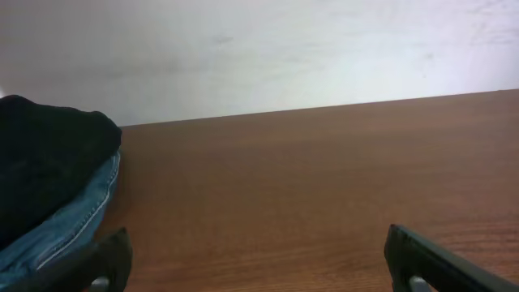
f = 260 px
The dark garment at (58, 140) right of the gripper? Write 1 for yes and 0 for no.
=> 0
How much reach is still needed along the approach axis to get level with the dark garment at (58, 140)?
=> 235 millimeters
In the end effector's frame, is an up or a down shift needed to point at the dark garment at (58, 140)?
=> down
